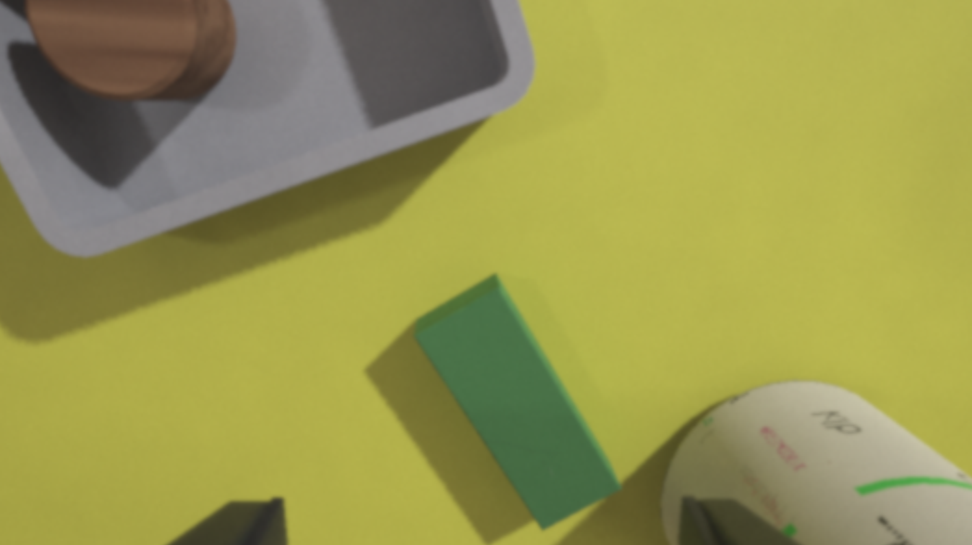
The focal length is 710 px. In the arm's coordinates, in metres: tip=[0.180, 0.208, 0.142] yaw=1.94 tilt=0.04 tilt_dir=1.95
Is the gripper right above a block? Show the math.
Block: at (516, 401)
Spot straight below the gripper: (474, 387)
Offset right in the image ~ 0.011 m
Offset up in the image ~ -0.003 m
Image right, in the arm's axes = (cos(yaw), sin(yaw)) = (cos(1.94), sin(1.94)) = (-0.361, 0.933)
Image up, in the arm's axes = (-sin(yaw), cos(yaw)) = (-0.933, -0.361)
Move = offset right * image right + offset up * image up = 0.011 * (-0.361, 0.933) + (-0.003) * (-0.933, -0.361) = (-0.001, 0.011) m
Target = tip + move = (0.180, 0.208) + (-0.001, 0.011) = (0.179, 0.219) m
Length of the move = sqrt((-0.001)**2 + 0.011**2) = 0.011 m
Lined up (within 0.02 m)? 0.011 < 0.02, so yes
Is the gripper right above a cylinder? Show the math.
Cylinder: at (134, 38)
Spot straight below the gripper: (474, 387)
Offset right in the image ~ -0.060 m
Offset up in the image ~ 0.076 m
Image right, in the arm's axes = (cos(yaw), sin(yaw)) = (cos(1.94), sin(1.94)) = (-0.361, 0.933)
Image up, in the arm's axes = (-sin(yaw), cos(yaw)) = (-0.933, -0.361)
Move = offset right * image right + offset up * image up = -0.060 * (-0.361, 0.933) + 0.076 * (-0.933, -0.361) = (-0.049, -0.083) m
Target = tip + move = (0.180, 0.208) + (-0.049, -0.083) = (0.131, 0.125) m
Length of the move = sqrt((-0.049)**2 + (-0.083)**2) = 0.096 m
Lined up (within 0.02 m)? 0.096 >= 0.02, so no
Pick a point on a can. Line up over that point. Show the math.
Can: at (883, 518)
Spot straight below the gripper: (474, 387)
Offset right in the image ~ 0.072 m
Offset up in the image ~ -0.006 m
Image right, in the arm's axes = (cos(yaw), sin(yaw)) = (cos(1.94), sin(1.94)) = (-0.361, 0.933)
Image up, in the arm's axes = (-sin(yaw), cos(yaw)) = (-0.933, -0.361)
Move = offset right * image right + offset up * image up = 0.072 * (-0.361, 0.933) + (-0.006) * (-0.933, -0.361) = (-0.020, 0.069) m
Target = tip + move = (0.180, 0.208) + (-0.020, 0.069) = (0.160, 0.277) m
Length of the move = sqrt((-0.020)**2 + 0.069**2) = 0.072 m
Lined up to begin with (within 0.02 m)? 0.072 >= 0.02, so no
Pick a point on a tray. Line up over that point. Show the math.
Tray: at (243, 123)
Spot straight below the gripper: (474, 387)
Offset right in the image ~ -0.051 m
Offset up in the image ~ 0.060 m
Image right, in the arm's axes = (cos(yaw), sin(yaw)) = (cos(1.94), sin(1.94)) = (-0.361, 0.933)
Image up, in the arm's axes = (-sin(yaw), cos(yaw)) = (-0.933, -0.361)
Move = offset right * image right + offset up * image up = -0.051 * (-0.361, 0.933) + 0.060 * (-0.933, -0.361) = (-0.038, -0.069) m
Target = tip + move = (0.180, 0.208) + (-0.038, -0.069) = (0.142, 0.139) m
Length of the move = sqrt((-0.038)**2 + (-0.069)**2) = 0.079 m
Lined up to begin with (within 0.02 m)? 0.079 >= 0.02, so no
